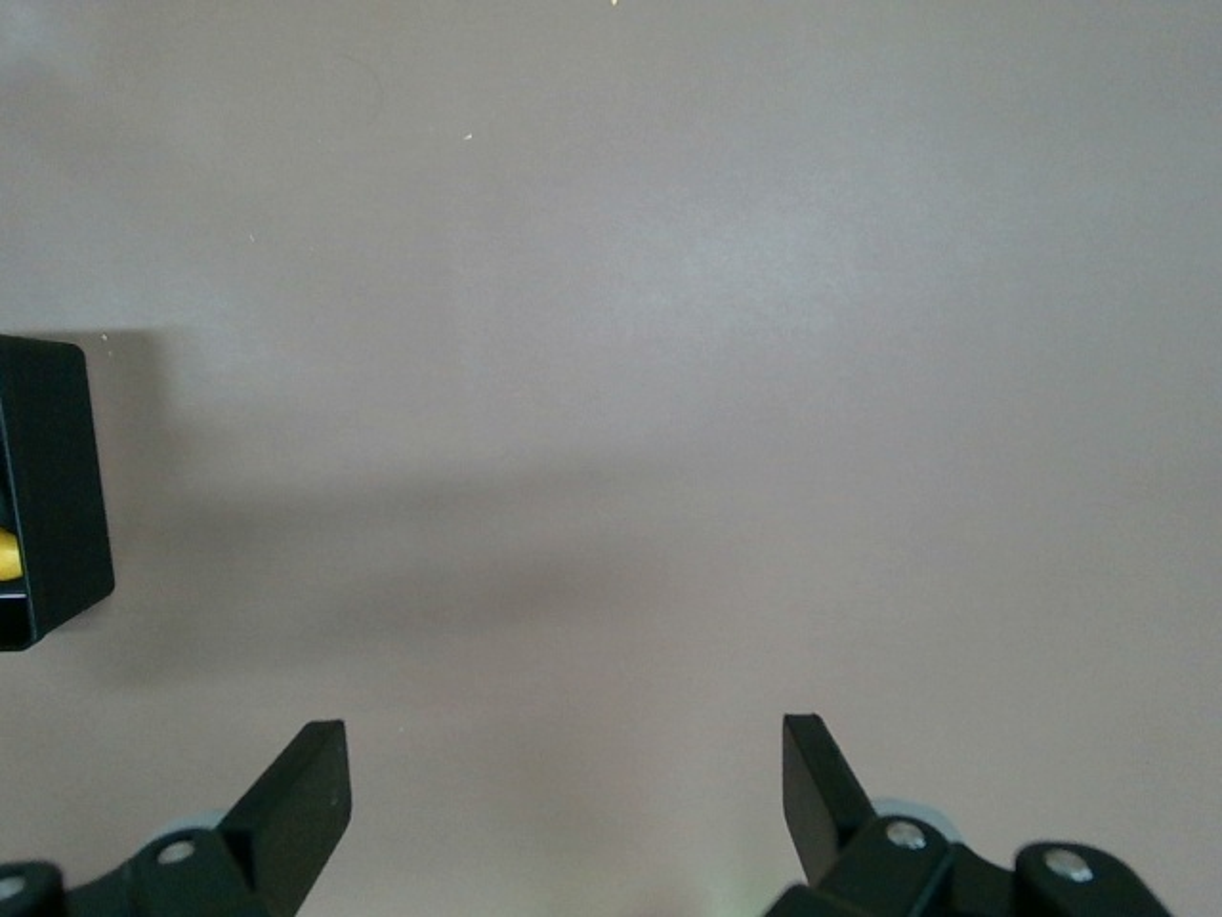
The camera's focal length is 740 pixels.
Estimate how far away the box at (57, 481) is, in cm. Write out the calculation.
Physical size ≈ 22.4 cm
Edges: (57, 342), (57, 627)
Apparent size = 627 − 342 = 285 px
Depth = focal length × physical size ÷ apparent size = 740 × 22.4 ÷ 285 = 58.2 cm
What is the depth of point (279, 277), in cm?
60.8
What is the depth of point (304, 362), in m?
0.618
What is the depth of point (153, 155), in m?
0.596
